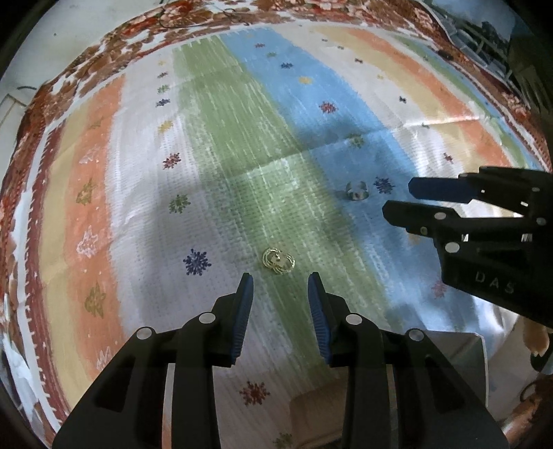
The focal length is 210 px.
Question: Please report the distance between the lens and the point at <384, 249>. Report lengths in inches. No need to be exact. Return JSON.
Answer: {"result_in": 7}

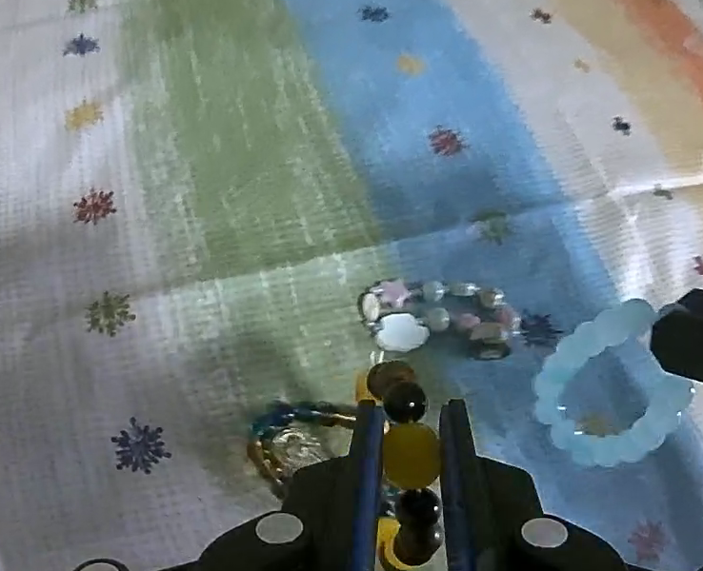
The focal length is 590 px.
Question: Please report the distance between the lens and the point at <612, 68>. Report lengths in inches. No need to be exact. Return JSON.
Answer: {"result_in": 16}

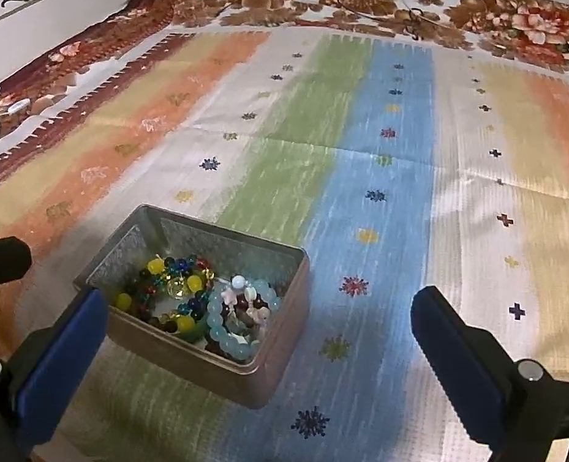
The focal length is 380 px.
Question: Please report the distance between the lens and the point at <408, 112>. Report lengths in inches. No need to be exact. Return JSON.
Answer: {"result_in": 19}

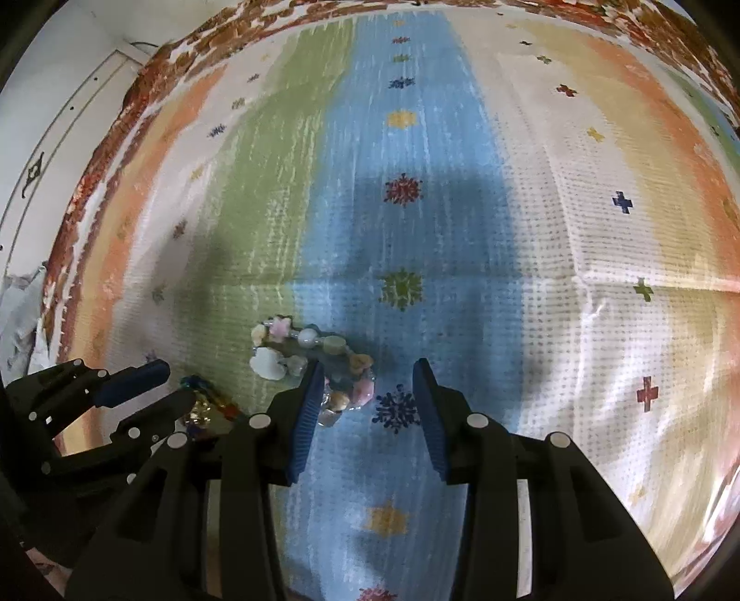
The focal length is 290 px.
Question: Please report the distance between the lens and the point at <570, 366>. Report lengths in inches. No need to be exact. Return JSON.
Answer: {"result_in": 4}

